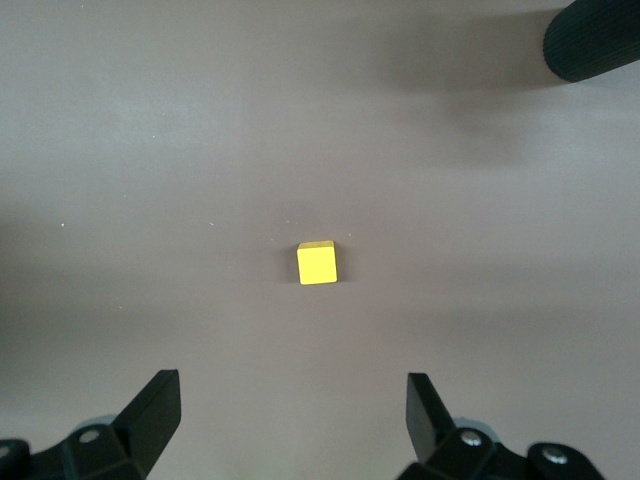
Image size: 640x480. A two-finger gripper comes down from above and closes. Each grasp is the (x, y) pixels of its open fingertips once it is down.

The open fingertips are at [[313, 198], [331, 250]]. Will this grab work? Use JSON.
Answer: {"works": false, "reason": "finger_hits_object"}

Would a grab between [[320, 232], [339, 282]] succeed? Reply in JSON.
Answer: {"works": true}

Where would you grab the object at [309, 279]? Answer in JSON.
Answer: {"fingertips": [[293, 261], [342, 259]]}

